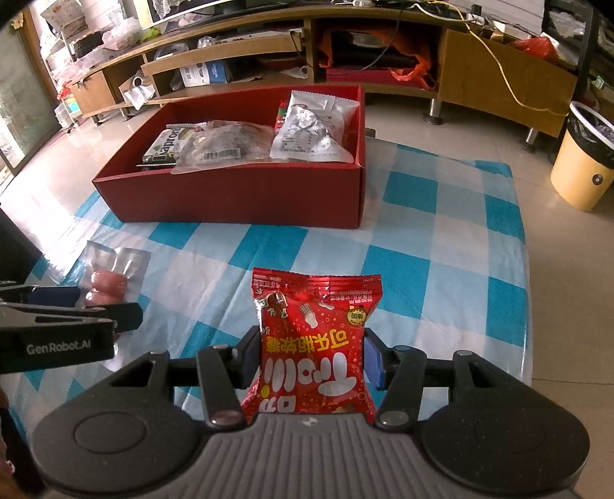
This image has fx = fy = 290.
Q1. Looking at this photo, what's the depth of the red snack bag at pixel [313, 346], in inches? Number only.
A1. 5.1

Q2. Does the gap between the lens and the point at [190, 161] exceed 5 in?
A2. yep

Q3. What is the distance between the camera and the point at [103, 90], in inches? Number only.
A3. 38.3

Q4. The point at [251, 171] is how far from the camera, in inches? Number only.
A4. 8.2

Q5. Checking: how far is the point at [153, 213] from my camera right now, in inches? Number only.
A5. 10.5

